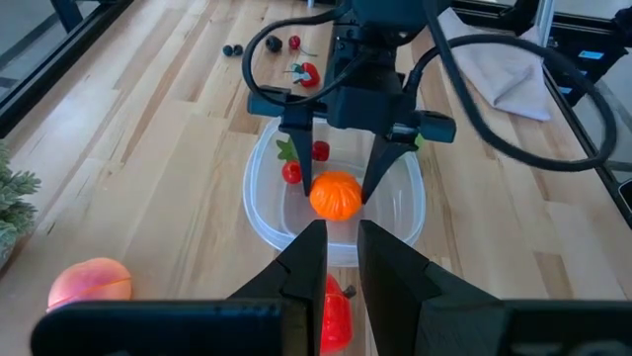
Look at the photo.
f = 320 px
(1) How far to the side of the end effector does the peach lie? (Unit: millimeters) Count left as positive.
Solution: 187
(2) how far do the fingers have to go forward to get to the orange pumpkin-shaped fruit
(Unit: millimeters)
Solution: 181
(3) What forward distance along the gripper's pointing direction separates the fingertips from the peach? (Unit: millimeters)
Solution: 105
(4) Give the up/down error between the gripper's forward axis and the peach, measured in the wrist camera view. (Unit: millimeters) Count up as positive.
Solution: -102
